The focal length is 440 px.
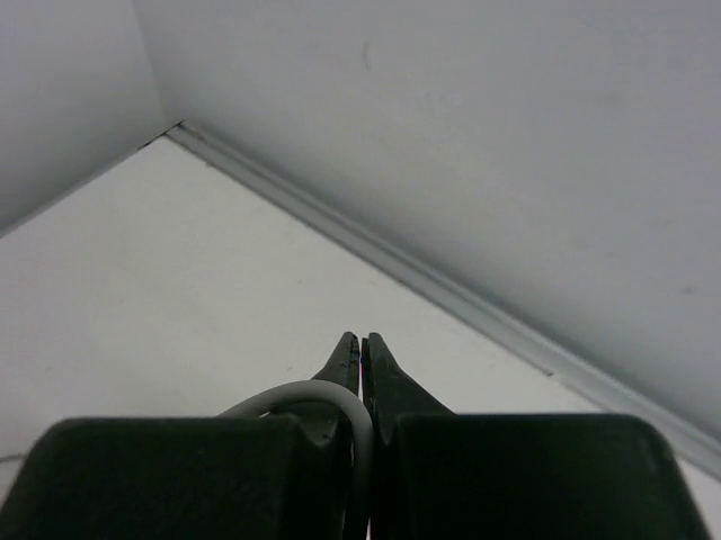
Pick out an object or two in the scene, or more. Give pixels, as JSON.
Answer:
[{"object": "cable", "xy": [328, 396]}]

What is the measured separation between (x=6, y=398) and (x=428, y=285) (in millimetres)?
458

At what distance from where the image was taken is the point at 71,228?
527mm

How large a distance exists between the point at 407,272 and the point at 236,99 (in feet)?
1.095

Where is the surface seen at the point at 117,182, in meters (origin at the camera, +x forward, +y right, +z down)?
(0.576, -0.326, -0.118)

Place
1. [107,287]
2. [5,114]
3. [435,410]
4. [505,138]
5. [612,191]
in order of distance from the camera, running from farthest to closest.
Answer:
1. [5,114]
2. [107,287]
3. [505,138]
4. [612,191]
5. [435,410]

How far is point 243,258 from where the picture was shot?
1.768ft

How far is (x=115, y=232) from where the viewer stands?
1.751 feet

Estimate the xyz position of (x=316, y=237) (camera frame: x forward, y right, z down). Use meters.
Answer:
(0.572, -0.064, -0.045)

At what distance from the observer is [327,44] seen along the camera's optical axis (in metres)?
0.463

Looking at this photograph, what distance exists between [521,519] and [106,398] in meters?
0.488

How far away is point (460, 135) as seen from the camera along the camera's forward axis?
0.444 metres

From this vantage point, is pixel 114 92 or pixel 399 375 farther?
pixel 114 92

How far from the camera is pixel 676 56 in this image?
30.5 cm

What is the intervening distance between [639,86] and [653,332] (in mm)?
262

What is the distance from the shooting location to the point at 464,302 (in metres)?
0.562

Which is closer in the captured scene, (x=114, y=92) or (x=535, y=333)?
(x=535, y=333)

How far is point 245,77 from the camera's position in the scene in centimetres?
56.7
